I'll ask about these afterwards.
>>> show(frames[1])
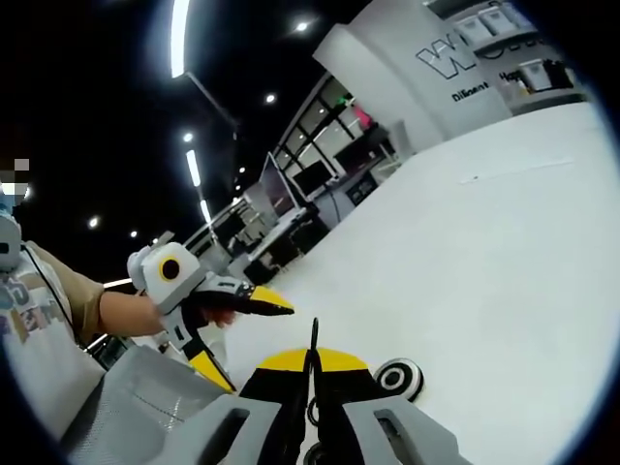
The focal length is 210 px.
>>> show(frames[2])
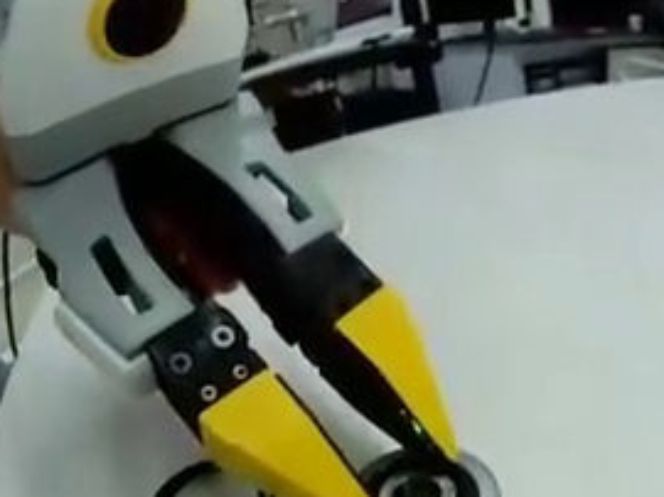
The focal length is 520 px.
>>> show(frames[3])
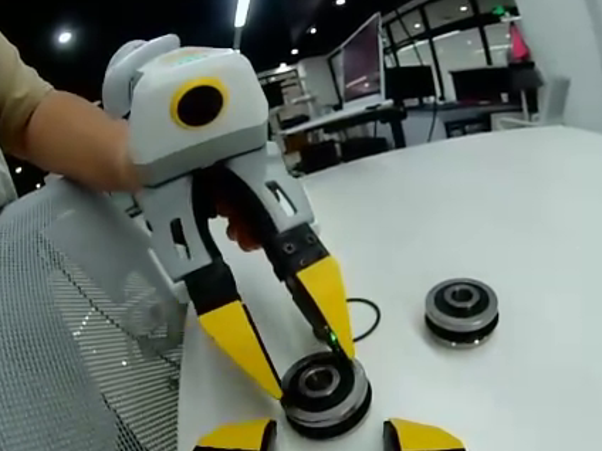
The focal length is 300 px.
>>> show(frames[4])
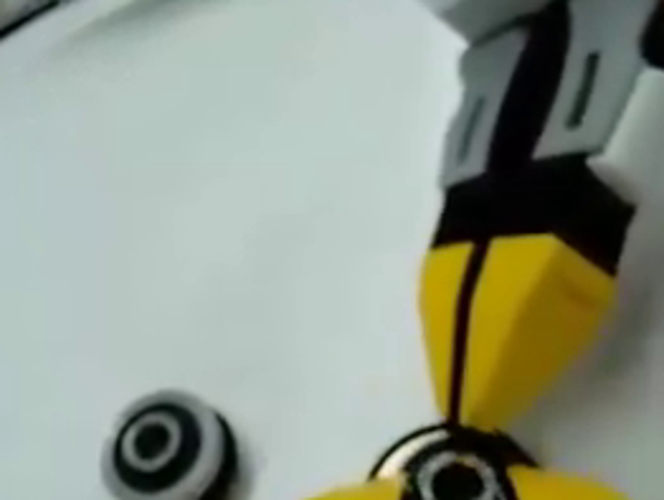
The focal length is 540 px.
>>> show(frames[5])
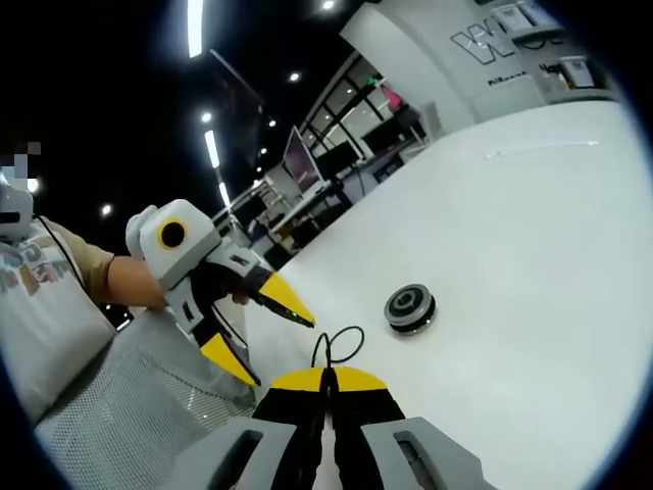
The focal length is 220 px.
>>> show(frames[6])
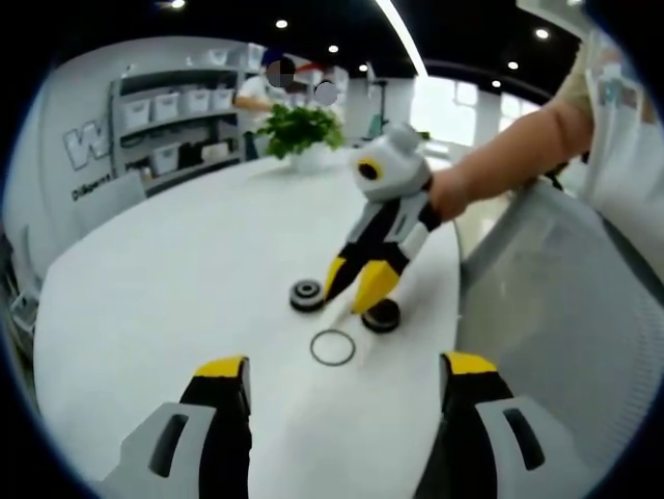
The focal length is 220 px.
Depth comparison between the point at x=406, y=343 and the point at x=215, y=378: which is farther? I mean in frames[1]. the point at x=406, y=343
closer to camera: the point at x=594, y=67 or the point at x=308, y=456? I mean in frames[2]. the point at x=308, y=456
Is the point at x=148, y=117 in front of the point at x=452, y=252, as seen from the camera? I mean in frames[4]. no
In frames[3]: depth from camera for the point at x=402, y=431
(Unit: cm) about 7.8 cm
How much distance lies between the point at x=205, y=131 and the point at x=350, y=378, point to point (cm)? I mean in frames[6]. about 296.5 cm
